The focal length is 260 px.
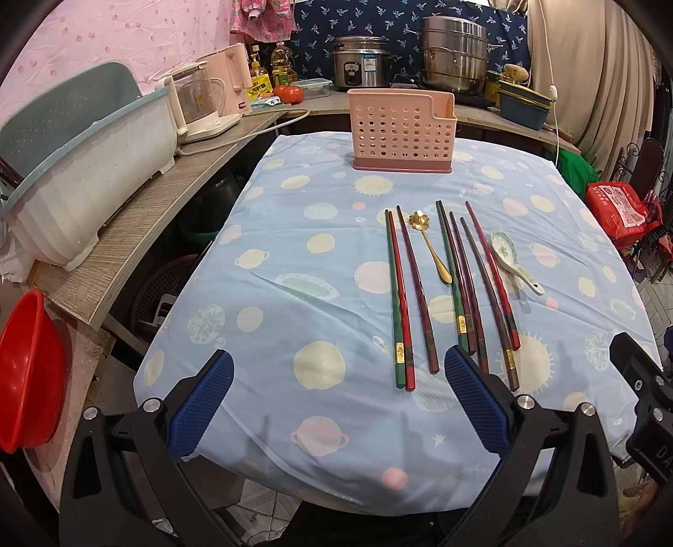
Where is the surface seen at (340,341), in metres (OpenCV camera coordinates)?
(0.004, 0.062, 0.230)

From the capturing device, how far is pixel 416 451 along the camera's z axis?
0.157 m

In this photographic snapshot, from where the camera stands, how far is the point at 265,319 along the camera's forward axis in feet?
0.827

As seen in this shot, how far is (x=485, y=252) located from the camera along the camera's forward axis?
284 mm

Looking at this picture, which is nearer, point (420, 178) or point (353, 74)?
point (420, 178)

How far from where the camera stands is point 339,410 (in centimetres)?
18.8

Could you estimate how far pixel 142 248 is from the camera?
0.889 ft

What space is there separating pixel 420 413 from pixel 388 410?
0.027 meters

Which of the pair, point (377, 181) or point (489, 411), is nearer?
point (489, 411)

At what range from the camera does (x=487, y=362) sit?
0.628ft

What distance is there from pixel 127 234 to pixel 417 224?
41.7cm

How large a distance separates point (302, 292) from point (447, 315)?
5.92 inches

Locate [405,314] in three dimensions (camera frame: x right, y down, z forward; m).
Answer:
(0.065, 0.039, 0.237)

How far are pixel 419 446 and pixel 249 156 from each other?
802mm

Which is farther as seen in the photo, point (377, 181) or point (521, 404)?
point (377, 181)

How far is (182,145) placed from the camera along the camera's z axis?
553 millimetres

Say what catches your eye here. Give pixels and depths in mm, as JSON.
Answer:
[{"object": "planet-print tablecloth", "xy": [295, 236], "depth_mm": 334}]

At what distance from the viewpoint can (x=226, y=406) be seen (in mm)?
193
